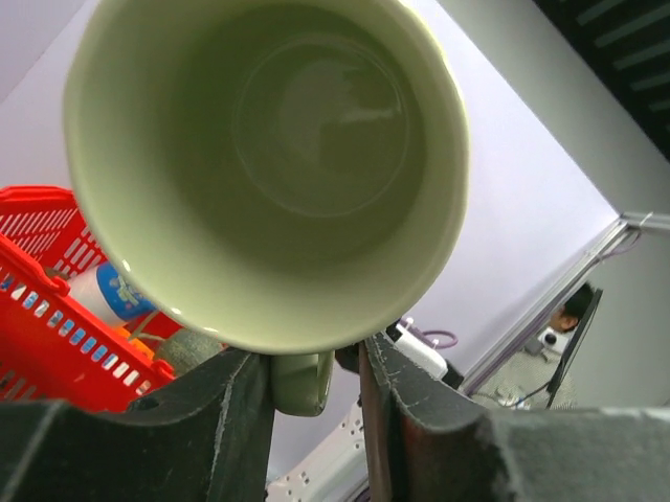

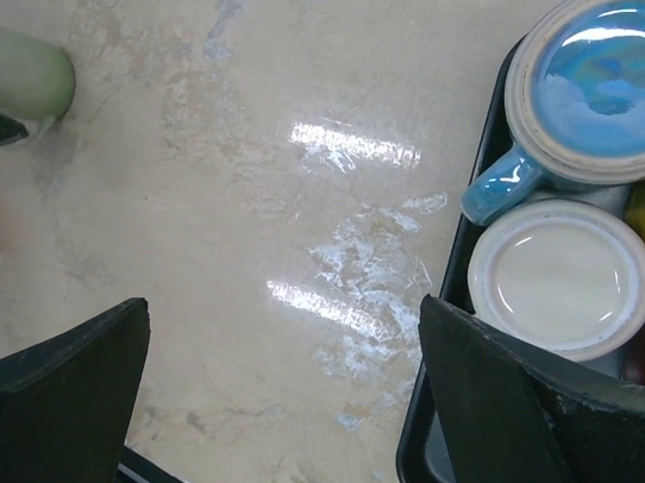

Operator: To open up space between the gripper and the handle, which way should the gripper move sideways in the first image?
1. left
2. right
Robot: 2
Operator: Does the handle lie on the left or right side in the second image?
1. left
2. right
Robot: 2
